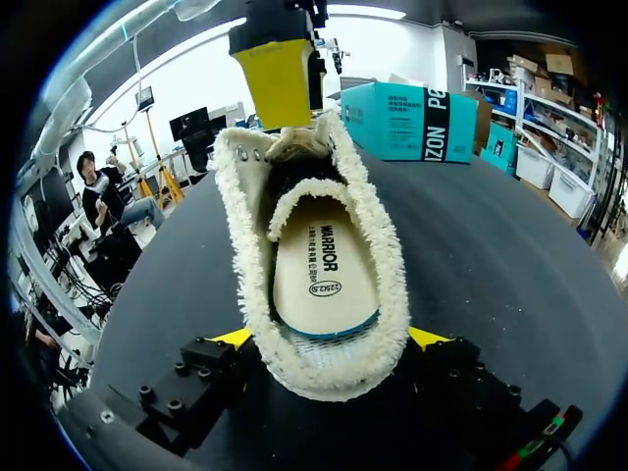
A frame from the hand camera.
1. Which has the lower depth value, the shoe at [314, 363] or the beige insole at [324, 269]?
The shoe.
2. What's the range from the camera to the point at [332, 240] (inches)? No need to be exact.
5 inches.
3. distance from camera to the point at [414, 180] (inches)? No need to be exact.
11 inches.
